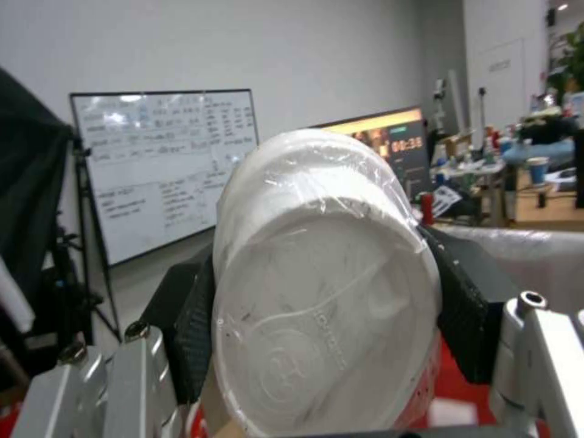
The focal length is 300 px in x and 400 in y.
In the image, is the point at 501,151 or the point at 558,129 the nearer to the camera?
the point at 558,129

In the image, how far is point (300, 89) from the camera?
3280 millimetres

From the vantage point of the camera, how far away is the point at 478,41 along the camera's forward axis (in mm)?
4550

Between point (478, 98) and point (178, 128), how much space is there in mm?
4569

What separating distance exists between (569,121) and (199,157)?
8.625 ft

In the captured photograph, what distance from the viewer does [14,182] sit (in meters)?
0.859

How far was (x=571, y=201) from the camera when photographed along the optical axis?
4.093 ft

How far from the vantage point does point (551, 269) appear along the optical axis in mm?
324

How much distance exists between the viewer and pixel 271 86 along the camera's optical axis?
3010 mm

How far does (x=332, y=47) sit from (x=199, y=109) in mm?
1950

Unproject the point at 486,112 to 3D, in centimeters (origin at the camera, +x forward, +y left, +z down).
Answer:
(458.6, -306.3, -127.4)

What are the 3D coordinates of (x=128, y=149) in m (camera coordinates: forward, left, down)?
(2.094, 1.161, -0.385)

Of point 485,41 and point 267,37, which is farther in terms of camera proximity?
point 485,41

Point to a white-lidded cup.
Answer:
(323, 292)

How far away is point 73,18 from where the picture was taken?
76.05 inches

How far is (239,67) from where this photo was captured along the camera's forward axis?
108.96 inches

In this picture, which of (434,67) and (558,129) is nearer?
(558,129)

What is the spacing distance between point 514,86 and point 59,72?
5.405m
